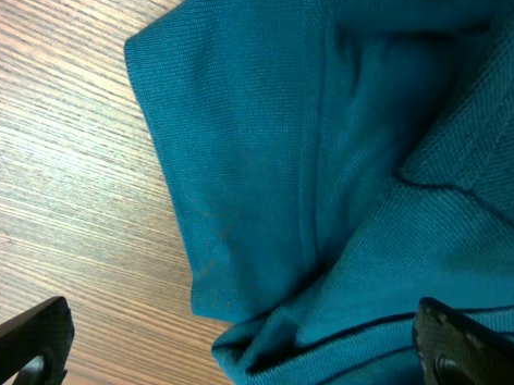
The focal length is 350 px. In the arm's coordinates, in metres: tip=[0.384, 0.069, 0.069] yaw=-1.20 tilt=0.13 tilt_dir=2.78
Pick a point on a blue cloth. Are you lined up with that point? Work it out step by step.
Blue cloth: at (369, 119)
Where the gripper would land: (258, 175)
Gap right in the image: about 0.044 m
Gap up in the image: about 0.029 m
Image right, in the arm's axes = (cos(yaw), sin(yaw)) = (cos(-1.20), sin(-1.20)) = (0.362, -0.932)
Image up, in the arm's axes = (-sin(yaw), cos(yaw)) = (0.932, 0.362)
Move = gap right * image right + gap up * image up = 0.044 * (0.362, -0.932) + 0.029 * (0.932, 0.362) = (0.043, -0.031) m
Goal = tip + move = (0.384, 0.069) + (0.043, -0.031) = (0.427, 0.038) m
Length of the move = sqrt(0.043^2 + (-0.031)^2) = 0.053 m
Lined up (within 0.02 m)? 0.053 >= 0.02, so no
